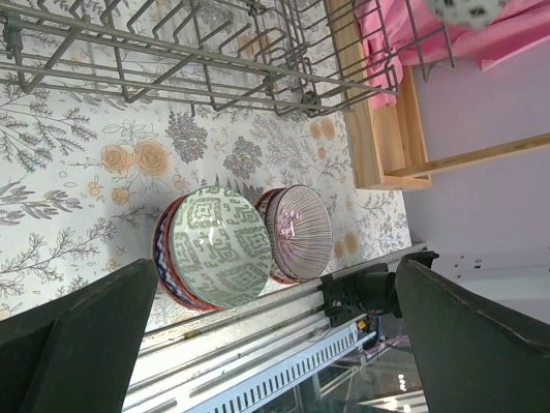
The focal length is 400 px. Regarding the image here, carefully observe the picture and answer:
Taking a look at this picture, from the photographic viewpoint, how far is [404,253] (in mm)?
846

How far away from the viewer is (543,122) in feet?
2.493

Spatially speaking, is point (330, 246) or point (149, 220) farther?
point (330, 246)

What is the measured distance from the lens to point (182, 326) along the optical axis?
438 millimetres

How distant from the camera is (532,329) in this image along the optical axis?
0.266ft

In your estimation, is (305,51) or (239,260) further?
(305,51)

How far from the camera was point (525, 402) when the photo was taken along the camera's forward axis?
0.070 m

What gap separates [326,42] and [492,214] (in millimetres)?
495

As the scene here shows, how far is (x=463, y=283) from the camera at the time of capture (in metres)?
0.513

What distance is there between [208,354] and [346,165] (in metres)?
0.427

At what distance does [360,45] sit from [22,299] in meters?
0.660

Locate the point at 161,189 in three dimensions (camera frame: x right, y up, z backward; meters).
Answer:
(-0.125, 0.018, -0.449)

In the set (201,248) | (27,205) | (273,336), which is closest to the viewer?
(27,205)

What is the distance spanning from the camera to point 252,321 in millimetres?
510

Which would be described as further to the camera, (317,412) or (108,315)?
(317,412)

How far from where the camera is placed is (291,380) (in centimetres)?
53.9

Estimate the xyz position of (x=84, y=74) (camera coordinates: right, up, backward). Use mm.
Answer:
(-181, 126, -386)

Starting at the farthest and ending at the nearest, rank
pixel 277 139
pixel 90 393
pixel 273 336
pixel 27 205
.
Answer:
pixel 277 139 → pixel 273 336 → pixel 27 205 → pixel 90 393

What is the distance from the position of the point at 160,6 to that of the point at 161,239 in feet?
0.996

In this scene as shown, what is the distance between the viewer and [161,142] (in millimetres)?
460

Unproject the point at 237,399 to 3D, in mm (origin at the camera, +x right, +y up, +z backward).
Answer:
(-45, -228, -471)

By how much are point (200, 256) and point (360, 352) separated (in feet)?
1.252

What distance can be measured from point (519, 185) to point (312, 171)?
0.457m
